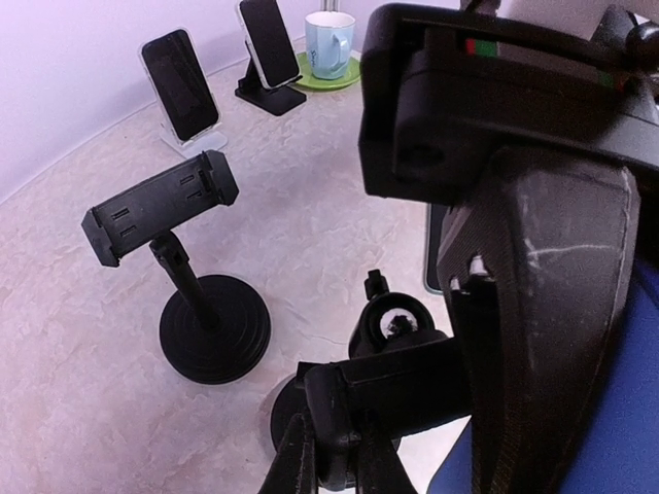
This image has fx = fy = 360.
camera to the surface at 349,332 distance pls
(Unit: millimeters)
347 mm
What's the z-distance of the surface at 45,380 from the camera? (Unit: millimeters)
290 mm
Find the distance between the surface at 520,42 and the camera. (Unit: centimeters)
4.7 cm
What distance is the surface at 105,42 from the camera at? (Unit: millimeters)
449 mm
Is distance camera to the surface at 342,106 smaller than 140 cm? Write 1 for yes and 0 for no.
1
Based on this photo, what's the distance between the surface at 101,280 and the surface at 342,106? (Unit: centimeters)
44.0 cm
